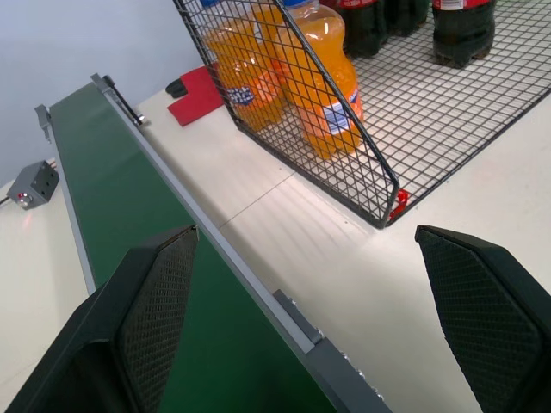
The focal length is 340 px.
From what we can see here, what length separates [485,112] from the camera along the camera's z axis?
320 mm

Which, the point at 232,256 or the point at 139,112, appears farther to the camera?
the point at 139,112

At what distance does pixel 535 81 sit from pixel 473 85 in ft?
0.171

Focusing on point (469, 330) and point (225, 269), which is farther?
point (225, 269)

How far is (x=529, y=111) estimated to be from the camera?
0.303 meters

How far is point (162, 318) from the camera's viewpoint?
0.244 feet

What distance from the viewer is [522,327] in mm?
61

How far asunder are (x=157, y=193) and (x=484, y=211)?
0.254 m

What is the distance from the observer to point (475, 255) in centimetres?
7.6

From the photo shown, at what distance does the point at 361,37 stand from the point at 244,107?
7.00 inches

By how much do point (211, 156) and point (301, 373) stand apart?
0.320m

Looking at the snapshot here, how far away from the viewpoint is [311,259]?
27.8 cm

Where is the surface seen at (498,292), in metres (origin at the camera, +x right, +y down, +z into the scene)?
(0.044, 0.017, 0.067)

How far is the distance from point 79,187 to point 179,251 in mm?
291

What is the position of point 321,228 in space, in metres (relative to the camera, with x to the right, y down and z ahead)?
(0.039, 0.017, 0.295)

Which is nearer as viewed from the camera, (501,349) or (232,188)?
(501,349)

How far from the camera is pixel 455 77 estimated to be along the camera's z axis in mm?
370

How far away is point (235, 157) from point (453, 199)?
23.8 centimetres

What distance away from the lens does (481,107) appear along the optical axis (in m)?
0.325

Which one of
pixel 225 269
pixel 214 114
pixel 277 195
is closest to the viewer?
pixel 225 269

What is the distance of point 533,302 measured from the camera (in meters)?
0.062

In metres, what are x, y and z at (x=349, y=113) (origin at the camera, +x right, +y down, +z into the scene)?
(0.043, -0.057, 0.203)

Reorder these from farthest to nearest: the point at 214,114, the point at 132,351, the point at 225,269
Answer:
the point at 214,114, the point at 225,269, the point at 132,351
